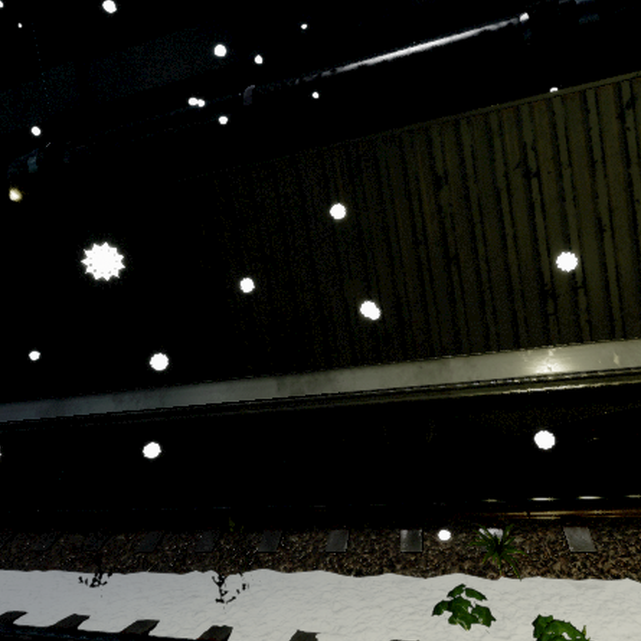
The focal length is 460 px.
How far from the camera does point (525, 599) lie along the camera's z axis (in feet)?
12.6

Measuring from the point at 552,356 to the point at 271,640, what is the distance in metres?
3.48

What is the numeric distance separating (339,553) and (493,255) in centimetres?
342

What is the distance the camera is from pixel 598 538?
14.3 ft

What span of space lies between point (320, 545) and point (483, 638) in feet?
6.45

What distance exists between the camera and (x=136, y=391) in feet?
19.1

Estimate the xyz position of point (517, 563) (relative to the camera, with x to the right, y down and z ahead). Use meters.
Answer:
(1.80, 2.20, 4.29)

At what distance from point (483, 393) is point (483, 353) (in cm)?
40

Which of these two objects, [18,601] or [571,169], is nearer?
[571,169]

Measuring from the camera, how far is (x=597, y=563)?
412 centimetres

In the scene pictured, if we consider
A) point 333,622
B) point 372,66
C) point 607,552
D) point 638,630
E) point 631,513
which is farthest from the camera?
point 372,66

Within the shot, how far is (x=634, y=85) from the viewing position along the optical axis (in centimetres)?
402

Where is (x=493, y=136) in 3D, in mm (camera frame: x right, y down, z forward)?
(1670, -1790, 4359)

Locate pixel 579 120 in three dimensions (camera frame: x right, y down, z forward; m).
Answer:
(2.41, -1.87, 4.18)

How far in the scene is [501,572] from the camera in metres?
4.24

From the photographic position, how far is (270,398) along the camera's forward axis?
17.1 ft

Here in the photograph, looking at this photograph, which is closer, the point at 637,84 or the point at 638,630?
the point at 638,630

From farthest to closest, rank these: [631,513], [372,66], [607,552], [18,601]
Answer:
[372,66], [18,601], [631,513], [607,552]

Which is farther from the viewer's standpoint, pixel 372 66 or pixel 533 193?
pixel 372 66

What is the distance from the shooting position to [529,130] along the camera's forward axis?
427cm

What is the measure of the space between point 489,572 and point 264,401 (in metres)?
2.73

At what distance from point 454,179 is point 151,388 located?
4280mm

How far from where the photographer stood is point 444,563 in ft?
14.6
